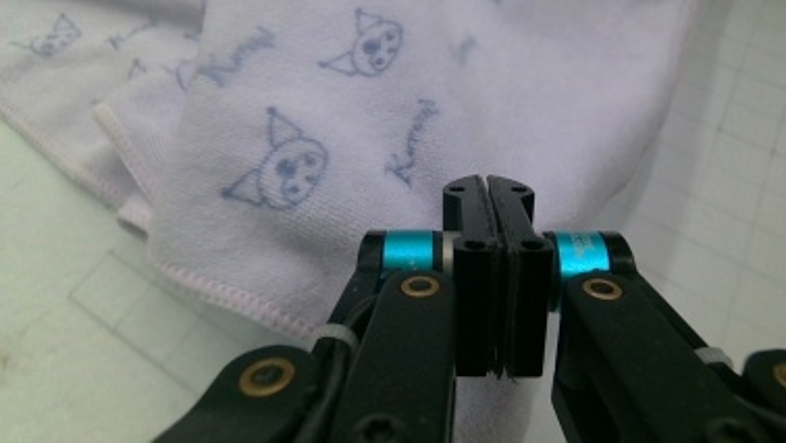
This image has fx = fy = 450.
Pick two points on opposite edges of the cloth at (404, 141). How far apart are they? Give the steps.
Actual size ~ 25.7 cm
Opposite edges: (32, 141), (647, 141)
Size in pixels = 647 - 32 = 615 px
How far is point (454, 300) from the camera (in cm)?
7.0
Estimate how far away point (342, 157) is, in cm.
13.4
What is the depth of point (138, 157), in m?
0.165
